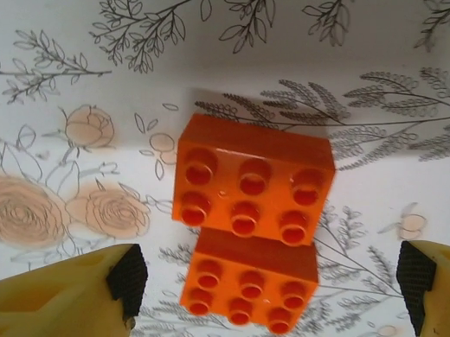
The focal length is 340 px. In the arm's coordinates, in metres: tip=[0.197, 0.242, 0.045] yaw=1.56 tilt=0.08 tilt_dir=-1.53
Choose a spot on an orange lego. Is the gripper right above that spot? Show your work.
Orange lego: at (251, 181)
Where the gripper would land: (275, 218)
Gap right in the image: about -0.007 m
Gap up in the image: about 0.015 m
Image right, in the arm's axes = (cos(yaw), sin(yaw)) = (cos(1.56), sin(1.56)) = (0.011, 1.000)
Image up, in the arm's axes = (-sin(yaw), cos(yaw)) = (-1.000, 0.011)
Move = gap right * image right + gap up * image up = -0.007 * (0.011, 1.000) + 0.015 * (-1.000, 0.011) = (-0.015, -0.007) m
Target = tip + move = (0.197, 0.242) + (-0.015, -0.007) = (0.182, 0.235) m
Distance to move = sqrt((-0.015)^2 + (-0.007)^2) = 0.017 m
Lined up (within 0.02 m)? 0.017 < 0.02, so yes
